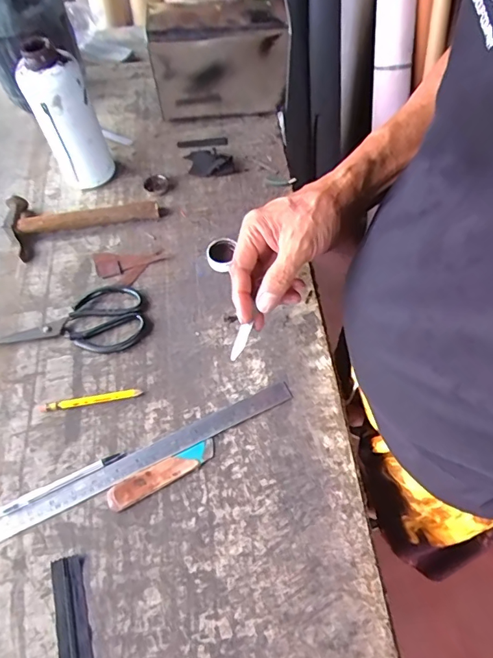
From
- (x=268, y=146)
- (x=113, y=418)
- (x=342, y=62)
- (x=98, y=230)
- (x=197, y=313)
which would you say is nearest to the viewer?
(x=113, y=418)

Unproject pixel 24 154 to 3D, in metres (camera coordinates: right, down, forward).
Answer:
(-0.400, -0.316, 0.818)

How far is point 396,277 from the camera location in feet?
1.003

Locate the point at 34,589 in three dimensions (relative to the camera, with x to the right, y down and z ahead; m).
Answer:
(-0.224, 0.274, 0.477)

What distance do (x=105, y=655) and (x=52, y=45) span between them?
2.339 feet

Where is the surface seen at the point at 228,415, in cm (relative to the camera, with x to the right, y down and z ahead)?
(-2.2, 10.7, 56.0)

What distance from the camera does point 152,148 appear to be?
0.808 m

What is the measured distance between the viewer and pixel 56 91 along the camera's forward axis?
2.021ft

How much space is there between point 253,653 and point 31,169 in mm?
797

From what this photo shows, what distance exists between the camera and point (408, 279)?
293 millimetres

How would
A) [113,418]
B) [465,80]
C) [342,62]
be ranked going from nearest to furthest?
[465,80]
[113,418]
[342,62]

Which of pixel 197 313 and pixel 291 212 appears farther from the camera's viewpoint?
pixel 197 313

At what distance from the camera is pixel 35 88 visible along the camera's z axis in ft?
1.982

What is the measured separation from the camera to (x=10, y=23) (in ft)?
2.390

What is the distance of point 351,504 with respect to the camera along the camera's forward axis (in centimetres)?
50.5

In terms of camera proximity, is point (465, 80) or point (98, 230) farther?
point (98, 230)

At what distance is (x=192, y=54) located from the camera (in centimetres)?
79.7

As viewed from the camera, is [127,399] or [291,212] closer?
[291,212]

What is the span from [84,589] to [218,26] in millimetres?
785

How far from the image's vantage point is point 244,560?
48.2 cm

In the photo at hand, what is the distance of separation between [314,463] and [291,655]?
186mm

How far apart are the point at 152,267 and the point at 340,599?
1.610ft

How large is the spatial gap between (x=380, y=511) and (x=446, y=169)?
59.2 centimetres
